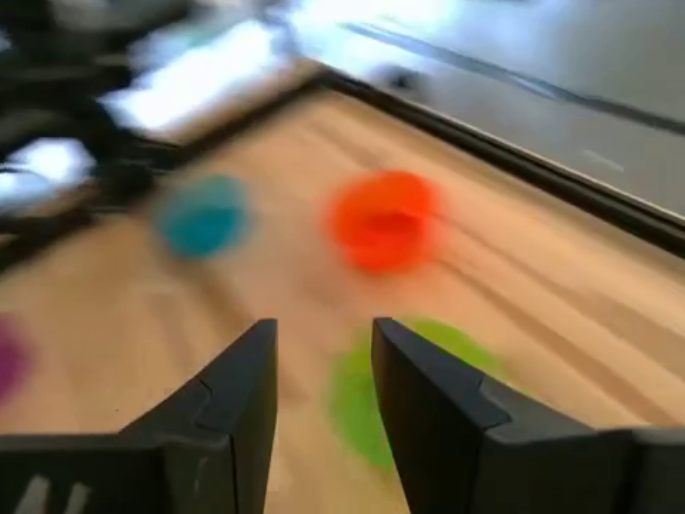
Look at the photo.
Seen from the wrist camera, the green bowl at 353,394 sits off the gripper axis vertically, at 0.189 meters down.
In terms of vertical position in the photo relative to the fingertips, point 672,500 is further down.
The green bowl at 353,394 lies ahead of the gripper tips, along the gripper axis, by 0.228 meters.
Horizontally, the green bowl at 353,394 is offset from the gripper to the right.
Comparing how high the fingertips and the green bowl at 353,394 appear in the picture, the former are higher.
